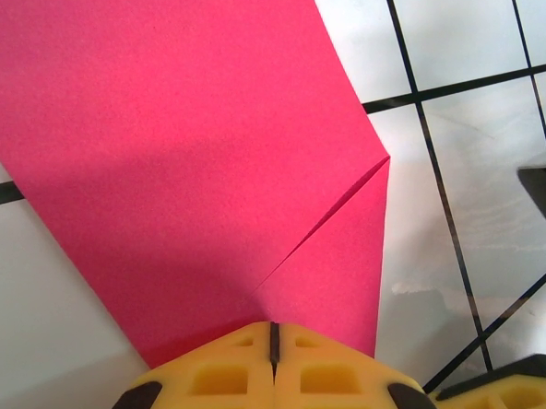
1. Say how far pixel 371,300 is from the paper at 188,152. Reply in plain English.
~73 mm
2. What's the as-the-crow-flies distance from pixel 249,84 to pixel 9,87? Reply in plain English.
The distance is about 56 mm.
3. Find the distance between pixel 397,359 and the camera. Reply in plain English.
Depth: 121 mm.
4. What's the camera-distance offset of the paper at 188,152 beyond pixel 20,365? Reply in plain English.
Depth difference is 21 mm.
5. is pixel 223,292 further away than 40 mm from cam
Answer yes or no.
yes
